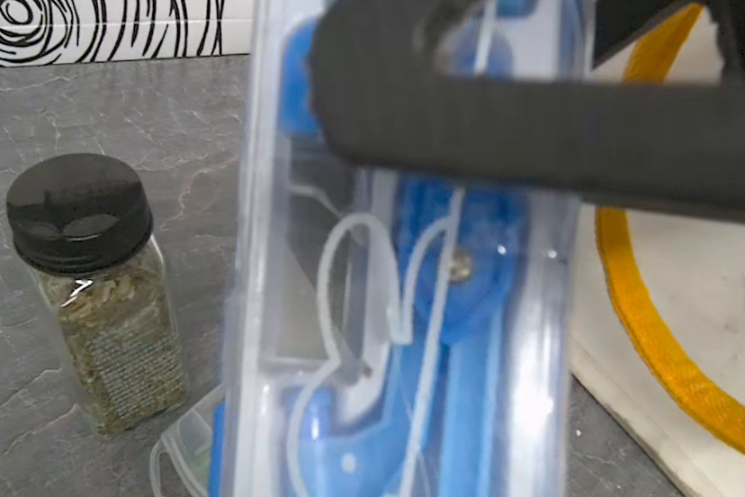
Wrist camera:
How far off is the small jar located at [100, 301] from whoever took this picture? 7.9 inches
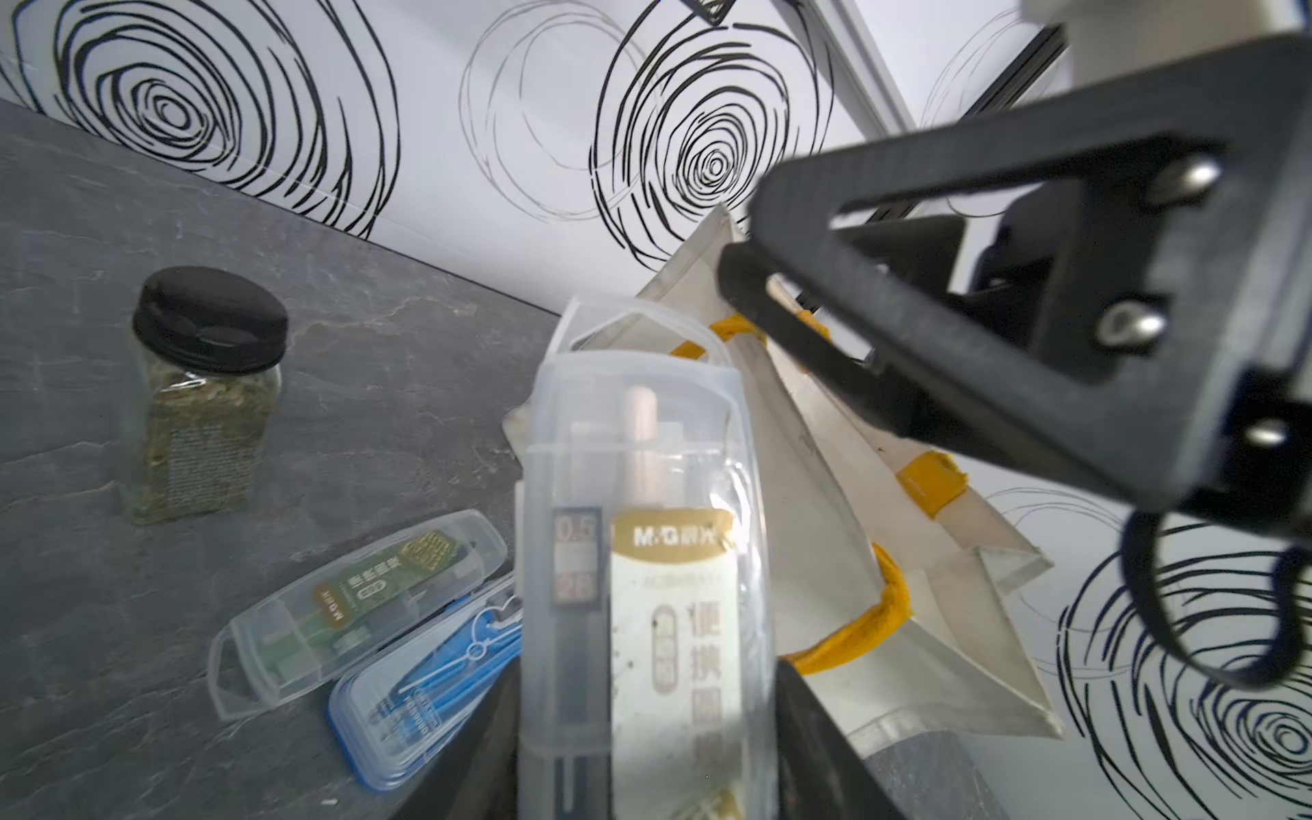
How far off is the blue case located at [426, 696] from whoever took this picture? 8.3 inches
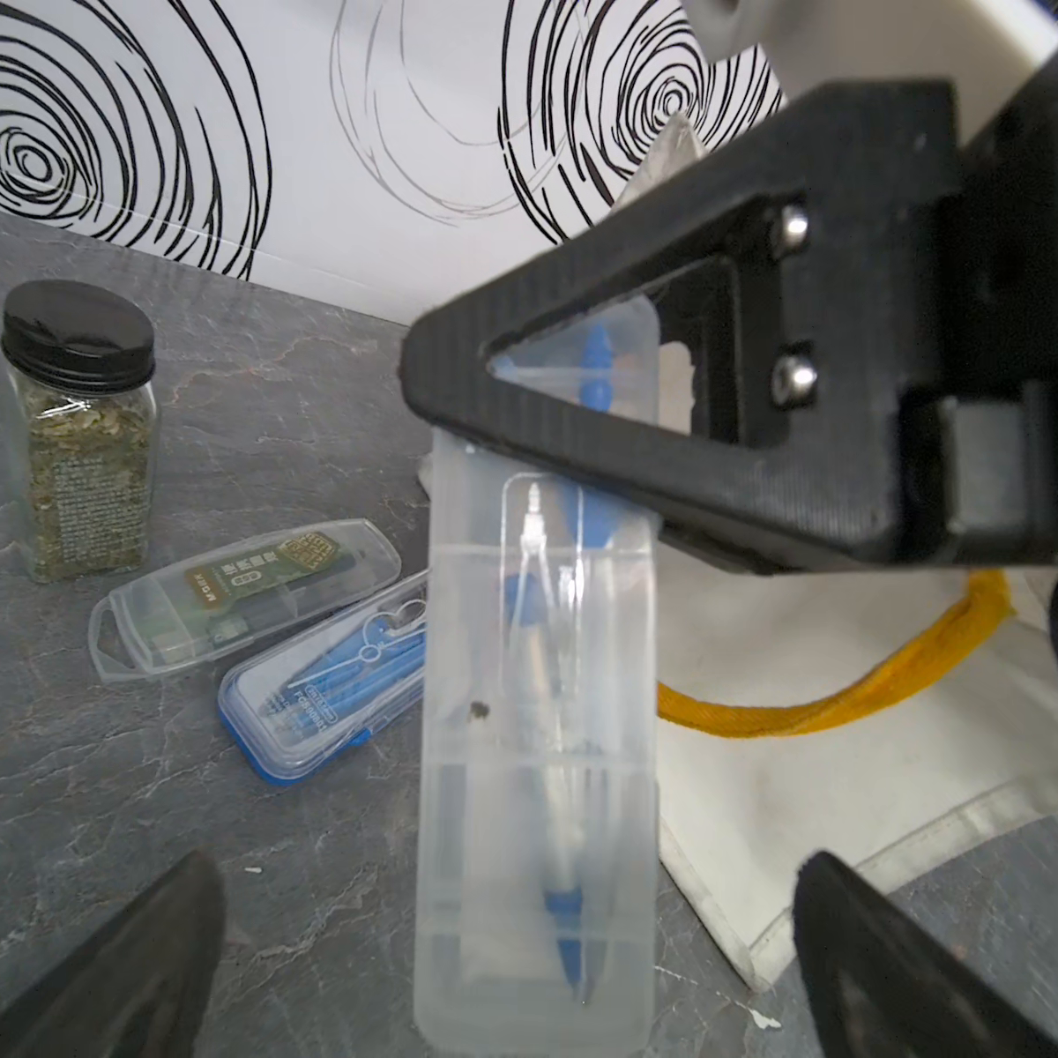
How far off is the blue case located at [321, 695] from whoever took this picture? 9.7 inches
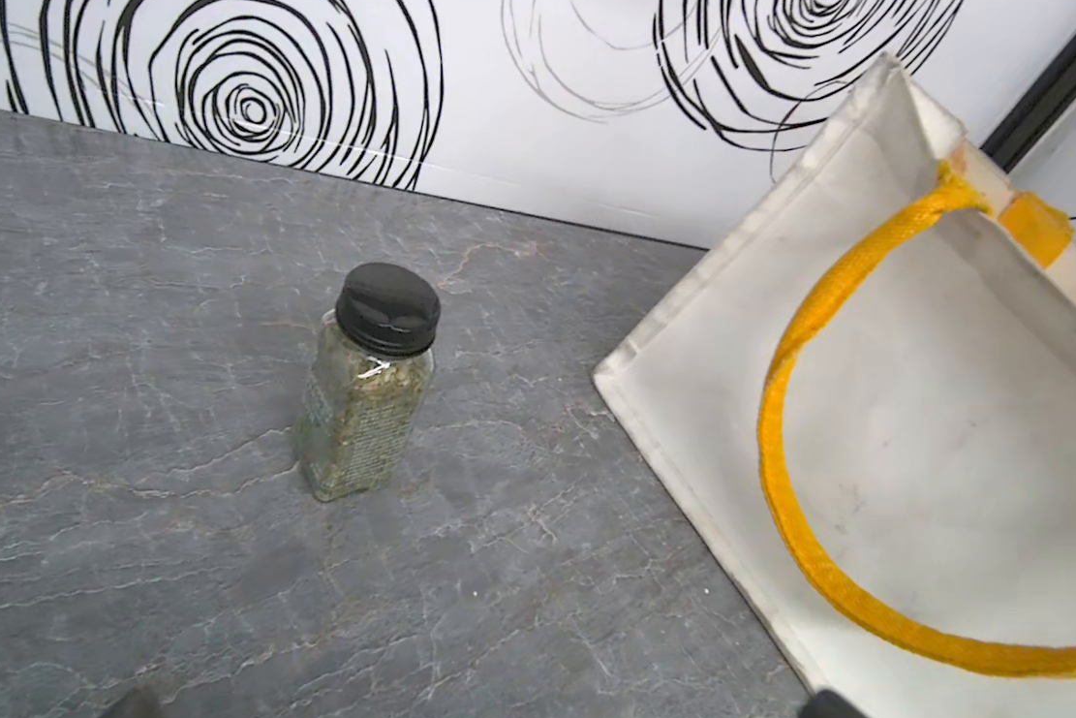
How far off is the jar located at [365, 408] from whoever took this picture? 10.7 inches
